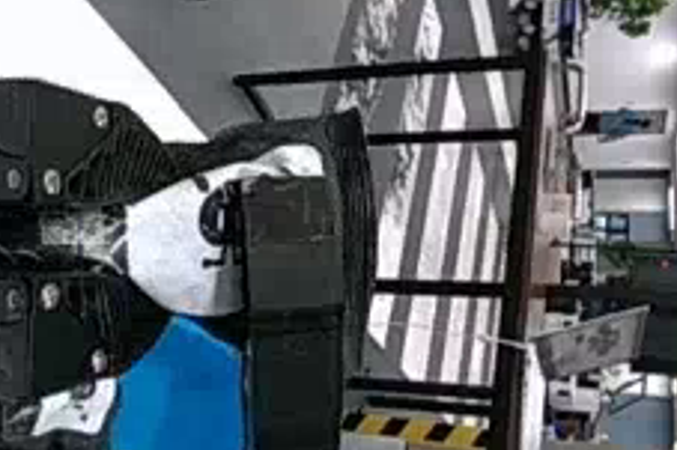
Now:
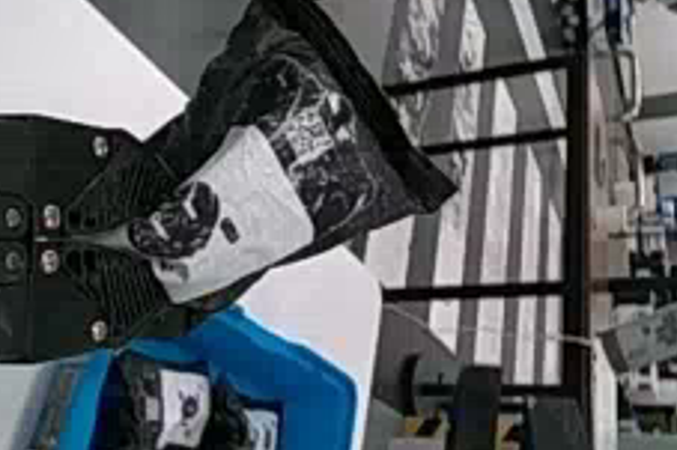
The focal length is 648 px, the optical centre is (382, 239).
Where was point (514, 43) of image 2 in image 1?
[469, 40]
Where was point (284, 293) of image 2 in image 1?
hidden
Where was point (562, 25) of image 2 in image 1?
[517, 33]
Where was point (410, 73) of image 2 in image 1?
[364, 60]
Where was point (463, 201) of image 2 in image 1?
[406, 195]
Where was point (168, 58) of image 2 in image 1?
[109, 9]
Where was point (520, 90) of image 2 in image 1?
[471, 88]
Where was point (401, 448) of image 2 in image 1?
hidden
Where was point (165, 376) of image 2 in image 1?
hidden
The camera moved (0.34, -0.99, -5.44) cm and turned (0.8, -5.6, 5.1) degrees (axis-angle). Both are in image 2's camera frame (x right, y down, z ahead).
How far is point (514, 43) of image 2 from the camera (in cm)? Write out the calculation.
Match in image 1: (469, 40)
Lens distortion: small
Corrected for the turn = (469, 40) rotated by (-0.8, 5.6, -5.1) degrees = (516, 37)
Disparity in y = 37 − 43 = -6 px, too small to triangulate
Estimated depth ≈ 532.7 cm
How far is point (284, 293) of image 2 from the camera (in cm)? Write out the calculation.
Match in image 1: hidden, so can't triangulate
Estimated depth ≈ 68.3 cm
